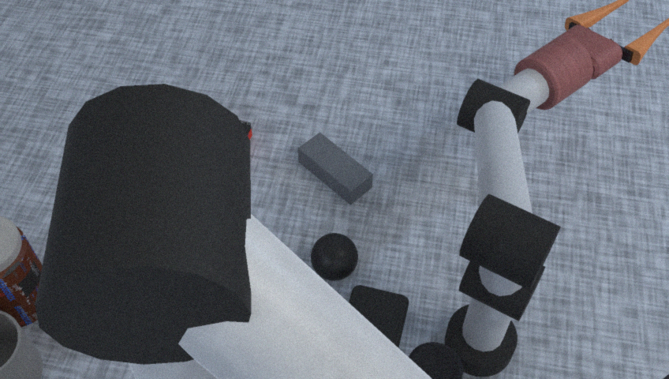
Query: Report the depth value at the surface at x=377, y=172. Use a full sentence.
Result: Seen from the camera, the surface at x=377, y=172 lies at a depth of 101.6 centimetres.
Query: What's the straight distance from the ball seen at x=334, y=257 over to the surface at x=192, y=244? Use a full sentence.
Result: As the crow flies, the ball seen at x=334, y=257 to the surface at x=192, y=244 is 57.5 centimetres.
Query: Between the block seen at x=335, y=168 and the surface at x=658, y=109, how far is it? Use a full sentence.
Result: Measured point to point, the surface at x=658, y=109 and the block seen at x=335, y=168 are 48.2 centimetres apart.
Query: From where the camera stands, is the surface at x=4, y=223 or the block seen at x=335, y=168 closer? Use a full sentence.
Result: Of the two, the surface at x=4, y=223 and the block seen at x=335, y=168, the one nearest the camera is the surface at x=4, y=223.
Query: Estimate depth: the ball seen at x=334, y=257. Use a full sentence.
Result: In camera coordinates, the ball seen at x=334, y=257 has a depth of 87.5 centimetres.
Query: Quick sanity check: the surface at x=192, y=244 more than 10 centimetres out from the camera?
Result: yes
